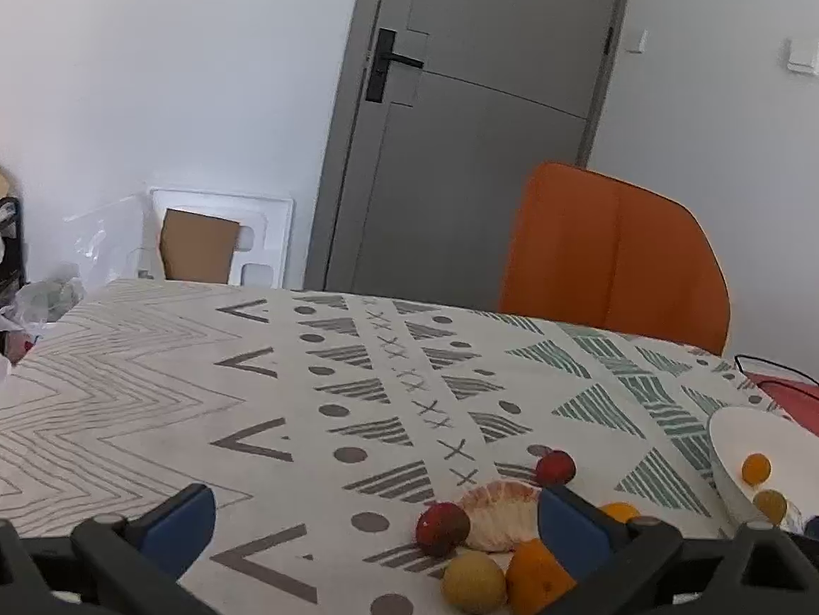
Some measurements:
[request] Is the red fruit @ <445, 526> narrow enough for the fingers, given they open to 4 centimetres? (yes/no)
[reply] Yes.
[request] For the orange @ <535, 577>, the stationary target, which direction must the white plate @ <811, 474> be moved horizontally in the image?
[reply] Left.
[request] State whether the red fruit @ <445, 526> lies to the right or left of the white plate @ <811, 474> as seen in the image.
[reply] Left.
[request] Tell me whether the white plate @ <811, 474> has to head closer to the camera or farther from the camera to reach the red fruit @ <445, 526>.
[reply] Closer.
[request] Benchmarked against the orange @ <535, 577>, is the white plate @ <811, 474> farther or closer from the viewer's standpoint?
[reply] Farther.
